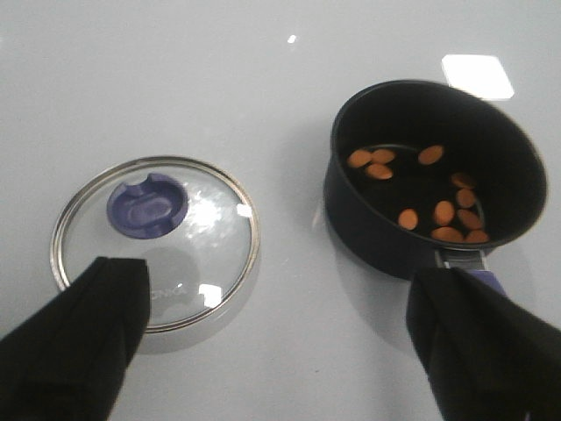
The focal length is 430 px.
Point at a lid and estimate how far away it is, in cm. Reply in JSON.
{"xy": [173, 212], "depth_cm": 33.5}
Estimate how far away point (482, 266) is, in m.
0.300
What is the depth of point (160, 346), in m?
0.330
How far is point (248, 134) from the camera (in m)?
0.457
